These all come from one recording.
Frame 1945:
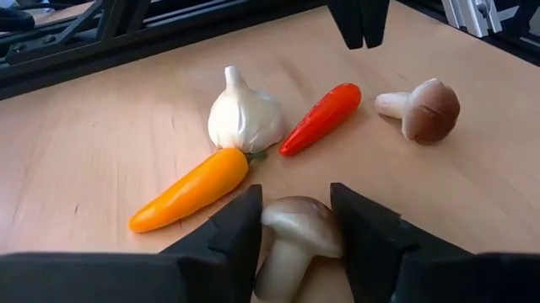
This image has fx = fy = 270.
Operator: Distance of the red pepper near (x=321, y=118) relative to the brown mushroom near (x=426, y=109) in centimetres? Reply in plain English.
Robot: I get 4.4 cm.
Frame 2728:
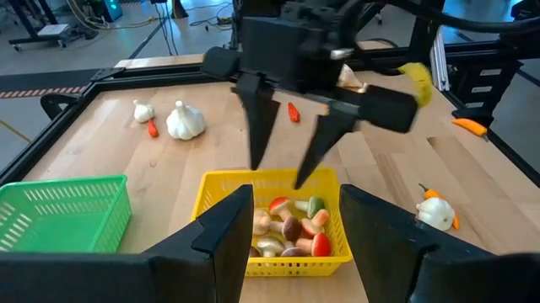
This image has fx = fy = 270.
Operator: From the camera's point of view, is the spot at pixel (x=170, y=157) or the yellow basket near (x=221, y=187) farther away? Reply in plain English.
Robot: My answer is the spot at pixel (x=170, y=157).
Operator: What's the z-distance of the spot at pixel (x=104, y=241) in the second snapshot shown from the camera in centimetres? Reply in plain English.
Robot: It's 27.9 cm away.
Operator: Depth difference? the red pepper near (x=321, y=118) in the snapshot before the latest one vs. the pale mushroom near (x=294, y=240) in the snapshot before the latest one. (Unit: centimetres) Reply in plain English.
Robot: Around 4.6 cm, I think.
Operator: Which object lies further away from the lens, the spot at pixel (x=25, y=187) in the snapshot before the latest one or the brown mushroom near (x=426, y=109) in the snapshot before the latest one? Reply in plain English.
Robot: The spot at pixel (x=25, y=187) in the snapshot before the latest one sits farther back.
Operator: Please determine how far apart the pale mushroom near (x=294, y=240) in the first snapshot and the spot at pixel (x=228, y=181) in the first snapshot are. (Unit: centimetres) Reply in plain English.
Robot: roughly 4.2 cm
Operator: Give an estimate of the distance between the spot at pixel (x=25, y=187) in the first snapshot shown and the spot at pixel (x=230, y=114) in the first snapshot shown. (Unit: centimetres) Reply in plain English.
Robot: The distance is about 11.2 cm.
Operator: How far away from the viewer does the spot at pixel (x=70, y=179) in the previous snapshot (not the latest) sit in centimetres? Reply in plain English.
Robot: Close to 13.6 cm.
